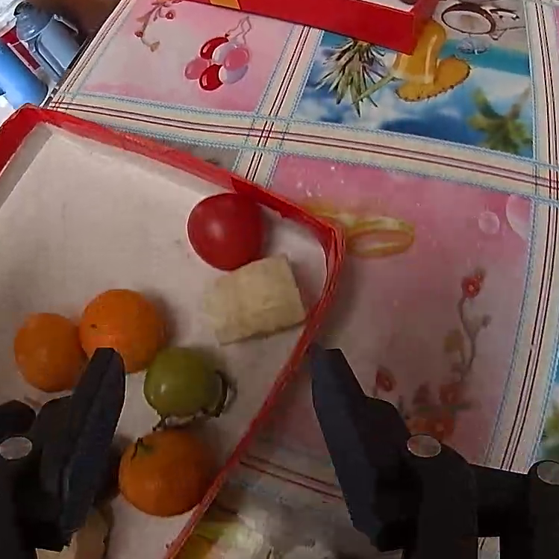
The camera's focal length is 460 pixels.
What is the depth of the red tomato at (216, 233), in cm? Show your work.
Physical size ≈ 3.1 cm
Edge pixels: (189, 241), (263, 222)
Size in the image = √((263 − 189)² + (241 − 222)²) = 76 px
Depth = focal length × physical size / size in the image = 460 × 3.1 / 76 = 18.8 cm
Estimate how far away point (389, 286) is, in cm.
17.9
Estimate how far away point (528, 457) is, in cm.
13.1
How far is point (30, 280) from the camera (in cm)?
23.1
